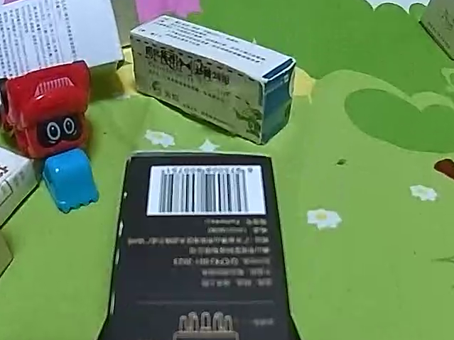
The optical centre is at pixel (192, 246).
Prompt: Where would the red toy car be in the camera's coordinate system (x forward, y left, z up)? Give x, y, z in centimeters.
Response: (14.7, 5.5, 3.7)

